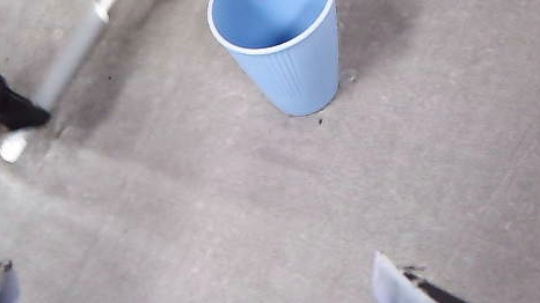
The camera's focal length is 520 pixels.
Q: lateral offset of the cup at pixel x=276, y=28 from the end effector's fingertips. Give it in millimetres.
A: 58 millimetres right
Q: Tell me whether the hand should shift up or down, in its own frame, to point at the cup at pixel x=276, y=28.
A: up
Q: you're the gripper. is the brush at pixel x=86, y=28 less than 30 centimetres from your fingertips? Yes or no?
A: no
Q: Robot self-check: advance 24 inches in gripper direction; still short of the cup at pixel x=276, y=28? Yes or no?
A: no
